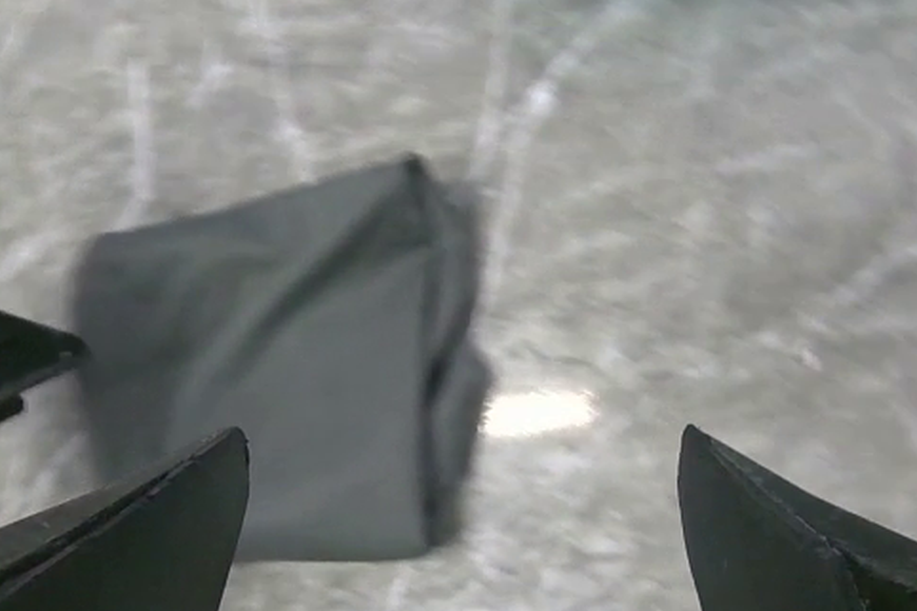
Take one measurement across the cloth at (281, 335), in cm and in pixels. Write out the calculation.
Real span ≈ 19.3 cm
Endpoints: (267, 196), (304, 557)
Span in the image = √((304 - 267)² + (557 - 196)²) = 363 px
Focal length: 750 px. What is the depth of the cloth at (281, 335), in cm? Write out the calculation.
Distance = focal length · real span / span in the image = 750 · 19.3 / 363 = 39.9 cm
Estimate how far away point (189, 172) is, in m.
0.461
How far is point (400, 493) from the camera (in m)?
0.347
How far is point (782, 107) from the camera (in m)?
0.338
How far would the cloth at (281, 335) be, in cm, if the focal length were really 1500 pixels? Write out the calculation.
Distance = focal length · real span / span in the image = 1500 · 19.3 / 363 = 79.8 cm
